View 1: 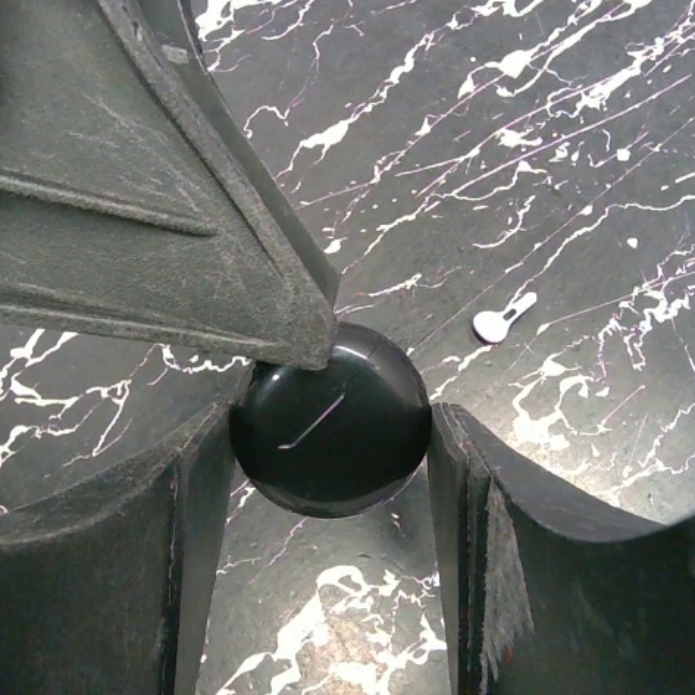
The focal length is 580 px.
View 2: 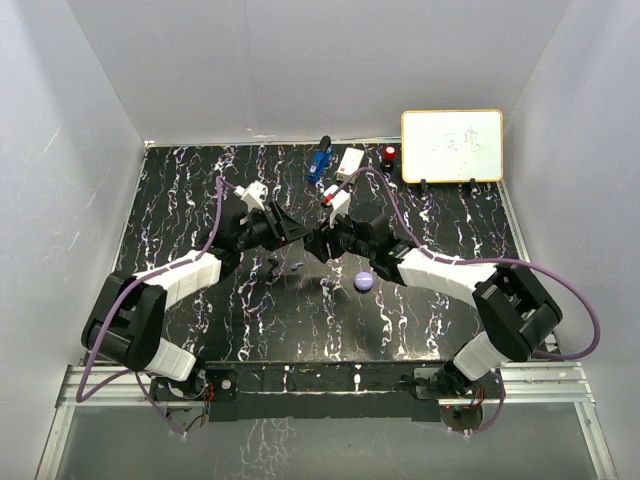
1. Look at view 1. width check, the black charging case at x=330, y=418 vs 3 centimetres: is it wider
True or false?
true
